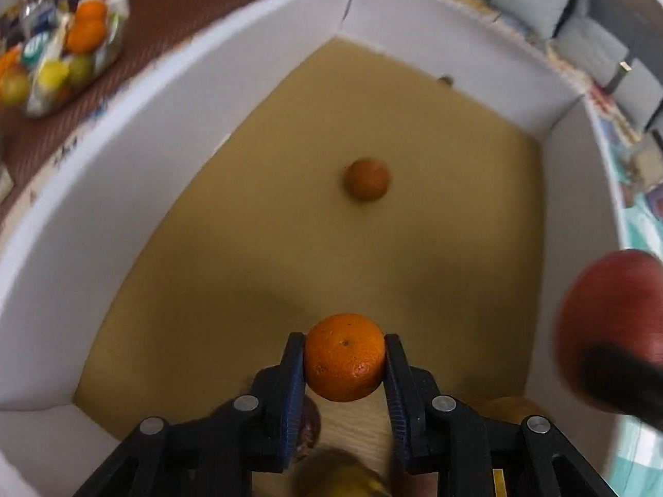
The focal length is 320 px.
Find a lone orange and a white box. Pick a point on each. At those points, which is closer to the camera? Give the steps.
Lone orange: at (367, 179), depth ≈ 21.3 cm
White box: at (89, 188), depth ≈ 10.8 cm
Depths: 10.8 < 21.3
Answer: white box
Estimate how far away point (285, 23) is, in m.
0.197
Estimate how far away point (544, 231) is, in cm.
27.1
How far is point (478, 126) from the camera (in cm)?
30.4
